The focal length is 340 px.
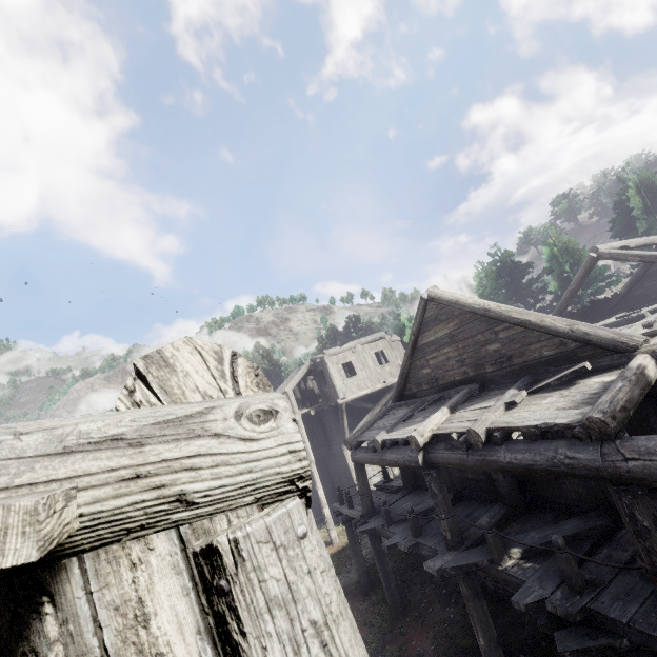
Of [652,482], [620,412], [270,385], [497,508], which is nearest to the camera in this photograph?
[270,385]

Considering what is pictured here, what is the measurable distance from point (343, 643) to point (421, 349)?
10.8 m

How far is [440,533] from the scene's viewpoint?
347 inches

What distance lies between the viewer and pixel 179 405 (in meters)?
1.17

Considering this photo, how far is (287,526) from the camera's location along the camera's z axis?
101 centimetres

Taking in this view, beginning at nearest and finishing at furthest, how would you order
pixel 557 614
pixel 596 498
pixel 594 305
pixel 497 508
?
pixel 557 614, pixel 596 498, pixel 497 508, pixel 594 305

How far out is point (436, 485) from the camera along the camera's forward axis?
8.05 meters

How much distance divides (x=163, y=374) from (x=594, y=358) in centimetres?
801

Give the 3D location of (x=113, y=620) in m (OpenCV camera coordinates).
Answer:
(-0.56, 0.76, 0.87)

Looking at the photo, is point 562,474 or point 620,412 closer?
point 620,412

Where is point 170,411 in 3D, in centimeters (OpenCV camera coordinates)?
(-51, 27, 108)

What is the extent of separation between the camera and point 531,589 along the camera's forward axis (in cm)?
588

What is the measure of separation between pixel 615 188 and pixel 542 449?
330 feet

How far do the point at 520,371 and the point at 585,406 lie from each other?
2.74 m

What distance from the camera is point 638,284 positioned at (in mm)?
16978

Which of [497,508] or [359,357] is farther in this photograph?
[359,357]

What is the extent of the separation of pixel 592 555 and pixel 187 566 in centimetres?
798

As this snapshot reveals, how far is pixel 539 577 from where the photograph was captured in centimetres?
604

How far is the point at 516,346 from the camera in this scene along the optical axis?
26.7 feet

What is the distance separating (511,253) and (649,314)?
21720 mm

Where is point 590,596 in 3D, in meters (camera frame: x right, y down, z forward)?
(4.07, 4.18, 5.27)

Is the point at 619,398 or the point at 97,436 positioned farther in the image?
the point at 619,398

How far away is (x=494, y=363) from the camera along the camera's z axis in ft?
29.0
